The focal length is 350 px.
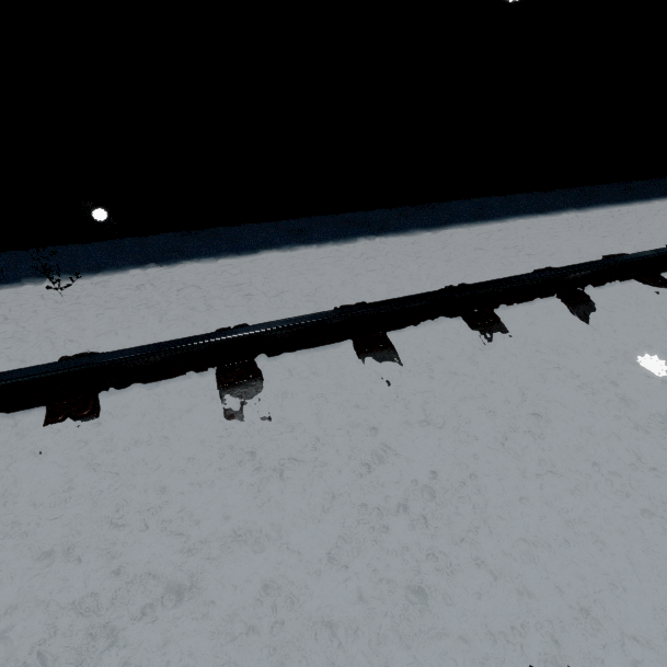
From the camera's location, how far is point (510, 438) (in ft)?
6.09

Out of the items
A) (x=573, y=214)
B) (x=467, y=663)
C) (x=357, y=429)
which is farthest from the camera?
(x=573, y=214)

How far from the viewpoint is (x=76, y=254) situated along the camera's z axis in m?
2.90

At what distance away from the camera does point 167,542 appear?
4.68ft

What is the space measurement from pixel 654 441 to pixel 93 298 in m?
3.53

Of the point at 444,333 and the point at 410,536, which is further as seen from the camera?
the point at 444,333

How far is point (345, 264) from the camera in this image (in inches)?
115

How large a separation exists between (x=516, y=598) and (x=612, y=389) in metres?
1.43

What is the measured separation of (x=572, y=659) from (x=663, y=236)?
3.96m

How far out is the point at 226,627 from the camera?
1.26m

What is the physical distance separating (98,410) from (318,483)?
1.19 meters

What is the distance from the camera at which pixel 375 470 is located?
1.69 metres

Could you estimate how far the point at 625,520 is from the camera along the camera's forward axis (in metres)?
1.60

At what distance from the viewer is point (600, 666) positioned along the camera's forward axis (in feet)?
4.06

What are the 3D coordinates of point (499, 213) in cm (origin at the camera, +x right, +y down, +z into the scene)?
(184, -133, 390)

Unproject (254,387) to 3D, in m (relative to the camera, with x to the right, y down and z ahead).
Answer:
(-0.44, 0.30, 1.96)

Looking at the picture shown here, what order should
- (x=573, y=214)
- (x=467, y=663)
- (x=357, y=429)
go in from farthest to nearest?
(x=573, y=214)
(x=357, y=429)
(x=467, y=663)

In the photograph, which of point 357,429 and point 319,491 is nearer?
point 319,491

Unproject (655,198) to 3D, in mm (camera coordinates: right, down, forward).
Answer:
(4056, -1699, 4453)

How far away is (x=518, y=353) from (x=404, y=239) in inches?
63.0

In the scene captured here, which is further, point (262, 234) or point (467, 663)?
point (262, 234)

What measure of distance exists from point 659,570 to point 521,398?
886 millimetres

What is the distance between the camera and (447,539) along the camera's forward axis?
4.88 feet
